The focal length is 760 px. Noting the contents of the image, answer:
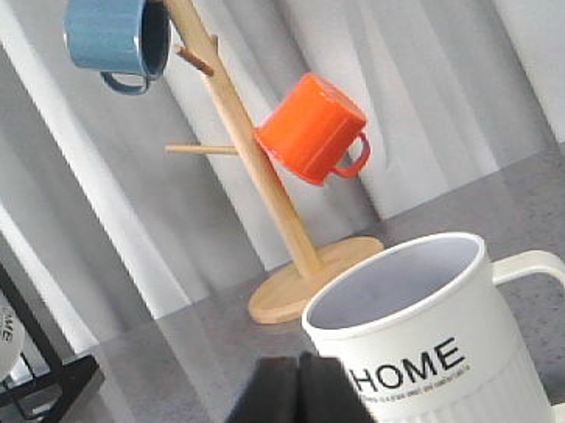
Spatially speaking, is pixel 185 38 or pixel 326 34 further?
pixel 326 34

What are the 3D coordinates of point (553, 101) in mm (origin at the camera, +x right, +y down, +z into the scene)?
(255, -103, 724)

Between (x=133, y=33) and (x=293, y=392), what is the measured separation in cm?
57.3

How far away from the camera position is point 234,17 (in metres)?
0.75

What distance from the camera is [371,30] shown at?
0.73 m

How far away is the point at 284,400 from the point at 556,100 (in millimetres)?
690

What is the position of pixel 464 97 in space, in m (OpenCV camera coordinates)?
(0.176, -0.110, 0.741)

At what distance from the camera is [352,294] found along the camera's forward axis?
0.36m

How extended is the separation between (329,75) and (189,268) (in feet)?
0.85

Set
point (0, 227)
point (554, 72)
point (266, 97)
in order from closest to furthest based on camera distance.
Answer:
1. point (554, 72)
2. point (266, 97)
3. point (0, 227)

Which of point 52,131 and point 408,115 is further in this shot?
point 52,131

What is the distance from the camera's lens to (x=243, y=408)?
0.09m

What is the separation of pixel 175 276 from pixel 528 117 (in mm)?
401

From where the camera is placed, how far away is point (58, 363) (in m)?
0.73

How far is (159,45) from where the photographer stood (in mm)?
656

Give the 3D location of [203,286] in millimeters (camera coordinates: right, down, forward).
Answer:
(-87, 83, 844)

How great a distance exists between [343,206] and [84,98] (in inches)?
11.29

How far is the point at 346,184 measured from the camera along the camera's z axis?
2.561ft

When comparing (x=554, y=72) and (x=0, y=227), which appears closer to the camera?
(x=554, y=72)

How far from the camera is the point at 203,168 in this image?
0.80 m

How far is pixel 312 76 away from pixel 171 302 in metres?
0.33

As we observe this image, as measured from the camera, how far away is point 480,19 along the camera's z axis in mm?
718

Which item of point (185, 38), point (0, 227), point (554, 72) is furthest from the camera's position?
point (0, 227)
